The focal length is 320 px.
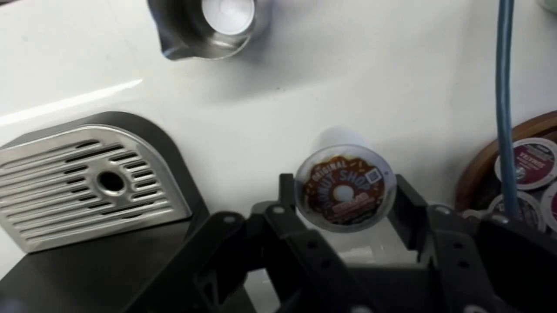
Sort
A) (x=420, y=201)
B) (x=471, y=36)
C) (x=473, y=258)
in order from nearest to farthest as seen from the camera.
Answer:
(x=473, y=258) < (x=420, y=201) < (x=471, y=36)

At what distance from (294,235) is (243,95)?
0.730 ft

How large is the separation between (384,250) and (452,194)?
10.2 centimetres

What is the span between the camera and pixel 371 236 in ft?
1.244

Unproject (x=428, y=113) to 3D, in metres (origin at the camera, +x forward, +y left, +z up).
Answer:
(0.308, -0.142, 0.043)

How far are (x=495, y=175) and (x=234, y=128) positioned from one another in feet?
0.856

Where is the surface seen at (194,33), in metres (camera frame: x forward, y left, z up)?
(0.227, 0.062, 0.089)

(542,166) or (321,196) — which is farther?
(542,166)

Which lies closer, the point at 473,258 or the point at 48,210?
the point at 473,258

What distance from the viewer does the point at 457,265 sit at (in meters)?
0.087

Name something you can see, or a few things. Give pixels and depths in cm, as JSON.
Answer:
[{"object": "Original Donut Shop coffee pod", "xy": [343, 191], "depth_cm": 15.1}]

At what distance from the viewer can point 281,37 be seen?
0.278 m

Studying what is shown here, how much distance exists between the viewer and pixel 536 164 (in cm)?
28.4

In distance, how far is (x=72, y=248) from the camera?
329 mm

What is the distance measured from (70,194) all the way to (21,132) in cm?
8.8

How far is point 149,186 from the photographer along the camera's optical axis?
0.304m

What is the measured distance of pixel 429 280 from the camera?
90mm

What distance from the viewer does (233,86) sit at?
0.298 metres
